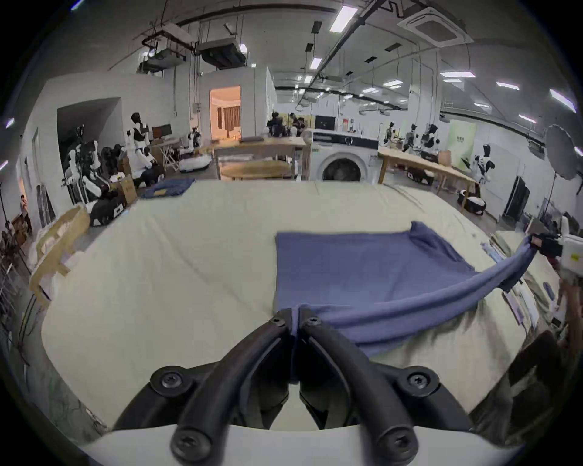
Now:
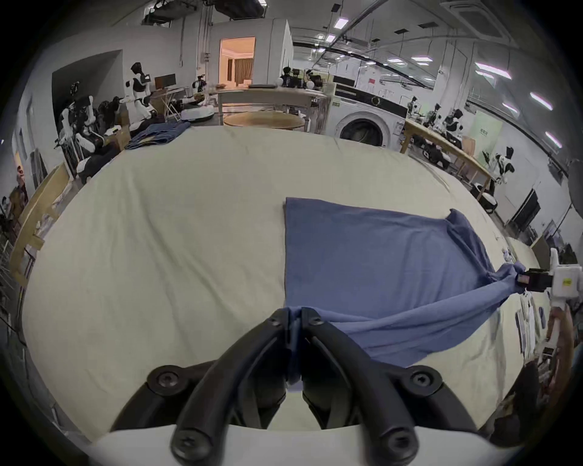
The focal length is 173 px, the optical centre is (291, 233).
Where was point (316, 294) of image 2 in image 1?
[302, 289]
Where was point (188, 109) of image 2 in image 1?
[185, 159]
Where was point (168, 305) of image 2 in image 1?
[202, 304]
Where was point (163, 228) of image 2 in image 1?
[192, 258]
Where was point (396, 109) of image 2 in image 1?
[368, 144]
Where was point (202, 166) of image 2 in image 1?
[213, 214]
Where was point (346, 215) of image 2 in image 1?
[322, 239]
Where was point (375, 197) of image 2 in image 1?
[347, 224]
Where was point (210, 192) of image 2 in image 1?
[223, 233]
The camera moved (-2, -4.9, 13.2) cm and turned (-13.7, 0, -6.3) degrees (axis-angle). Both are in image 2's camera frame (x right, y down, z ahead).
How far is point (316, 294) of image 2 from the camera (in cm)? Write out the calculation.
In image 1: (302, 289)
Lens distortion: small
With the camera's turn undone = (302, 289) rotated by (13.7, 0, 6.3) degrees = (298, 247)
Shift in y = 247 − 294 = -47 px
Pixels from centre = 247 − 233 = 14 px
Depth = (focal length × move down − pixels from centre × move ahead) ÷ shift = (173 × (-4.9) − 14 × 13.2) ÷ (-47) = (-847.7 − 184.8) ÷ (-47) = -1032.5 ÷ (-47) = 22.0 cm
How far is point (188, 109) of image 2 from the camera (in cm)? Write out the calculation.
In image 1: (185, 159)
Lens distortion: too large to triangulate
Estimated depth ≈ 239.2 cm
